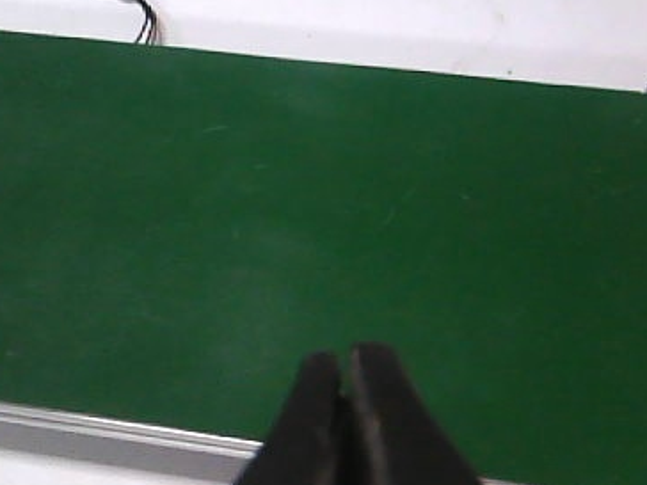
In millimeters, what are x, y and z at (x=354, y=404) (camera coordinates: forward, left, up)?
(97, -3, -18)

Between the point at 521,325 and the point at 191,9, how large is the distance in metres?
0.255

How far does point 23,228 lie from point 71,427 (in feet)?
0.245

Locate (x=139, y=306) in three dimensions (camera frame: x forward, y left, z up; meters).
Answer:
(0.300, 0.062, -0.021)

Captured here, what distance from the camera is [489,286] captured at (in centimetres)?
29.0

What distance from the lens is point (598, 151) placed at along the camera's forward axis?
30.9 cm

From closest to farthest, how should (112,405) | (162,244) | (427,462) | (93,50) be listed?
(427,462) → (112,405) → (162,244) → (93,50)

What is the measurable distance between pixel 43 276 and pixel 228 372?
76 mm

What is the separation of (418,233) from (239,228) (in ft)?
0.208

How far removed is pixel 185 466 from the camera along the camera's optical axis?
31.3 cm

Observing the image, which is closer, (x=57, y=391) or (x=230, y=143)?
(x=57, y=391)

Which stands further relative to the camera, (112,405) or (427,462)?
(112,405)

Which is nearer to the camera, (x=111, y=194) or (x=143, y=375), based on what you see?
(x=143, y=375)

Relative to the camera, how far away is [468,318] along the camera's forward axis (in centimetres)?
28.6

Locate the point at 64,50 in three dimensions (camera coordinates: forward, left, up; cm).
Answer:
(35.0, 10.4, 7.7)

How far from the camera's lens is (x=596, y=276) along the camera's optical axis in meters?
0.289

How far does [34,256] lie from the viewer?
0.311 meters

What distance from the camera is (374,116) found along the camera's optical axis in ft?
1.063

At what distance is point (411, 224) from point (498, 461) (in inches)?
3.30

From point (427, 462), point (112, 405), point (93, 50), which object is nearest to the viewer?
point (427, 462)

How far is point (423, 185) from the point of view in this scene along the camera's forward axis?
0.310 metres

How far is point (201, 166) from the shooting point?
0.322m

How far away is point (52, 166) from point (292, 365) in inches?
4.77
